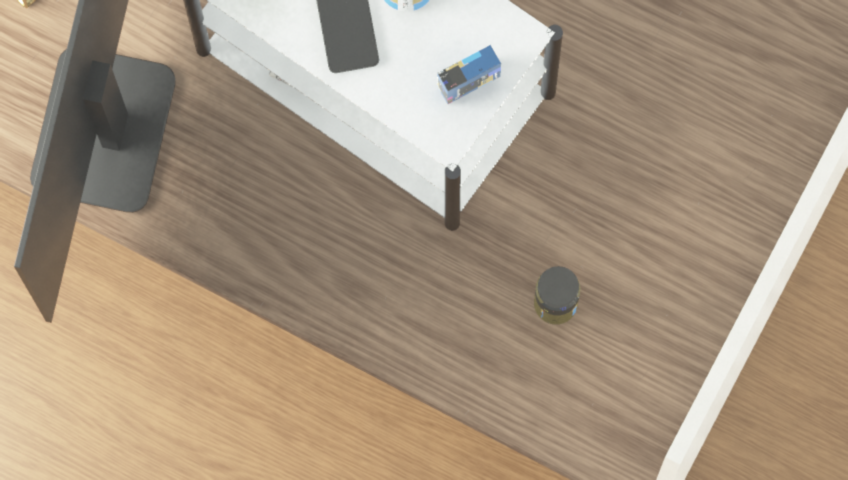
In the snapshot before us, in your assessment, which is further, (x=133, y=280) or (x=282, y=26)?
(x=133, y=280)

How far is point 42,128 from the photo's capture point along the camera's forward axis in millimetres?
4975

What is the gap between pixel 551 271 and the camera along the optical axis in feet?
15.778

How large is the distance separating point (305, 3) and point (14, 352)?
1293 millimetres

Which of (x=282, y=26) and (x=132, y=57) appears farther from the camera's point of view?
(x=132, y=57)

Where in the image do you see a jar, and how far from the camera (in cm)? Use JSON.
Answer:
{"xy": [557, 295], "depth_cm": 480.2}

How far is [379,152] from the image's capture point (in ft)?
16.300

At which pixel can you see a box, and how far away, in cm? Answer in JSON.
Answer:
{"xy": [469, 74], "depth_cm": 460.0}

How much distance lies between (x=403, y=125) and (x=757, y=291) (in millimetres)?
581

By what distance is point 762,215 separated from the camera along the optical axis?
4952 mm

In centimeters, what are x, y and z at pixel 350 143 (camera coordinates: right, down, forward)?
(-10.4, -13.6, 497.1)

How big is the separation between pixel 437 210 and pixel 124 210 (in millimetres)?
439

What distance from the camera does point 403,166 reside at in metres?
4.964

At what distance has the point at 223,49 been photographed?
500.2 centimetres

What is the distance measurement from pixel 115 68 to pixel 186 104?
0.113 meters

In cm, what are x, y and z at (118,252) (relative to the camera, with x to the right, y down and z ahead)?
(-50.3, 2.1, 580.6)

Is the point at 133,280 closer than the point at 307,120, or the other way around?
the point at 307,120

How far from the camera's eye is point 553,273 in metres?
4.809

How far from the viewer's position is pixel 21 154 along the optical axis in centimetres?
497.7
